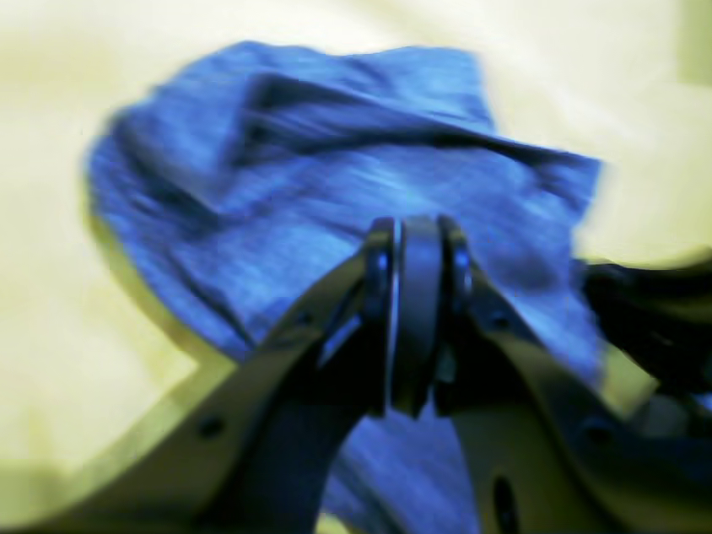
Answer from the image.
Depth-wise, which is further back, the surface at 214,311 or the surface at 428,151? the surface at 428,151
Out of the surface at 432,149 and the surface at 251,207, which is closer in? the surface at 251,207
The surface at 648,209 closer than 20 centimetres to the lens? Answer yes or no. no
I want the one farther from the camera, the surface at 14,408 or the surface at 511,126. the surface at 511,126
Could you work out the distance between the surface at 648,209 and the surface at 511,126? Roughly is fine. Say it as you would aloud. sixteen centimetres
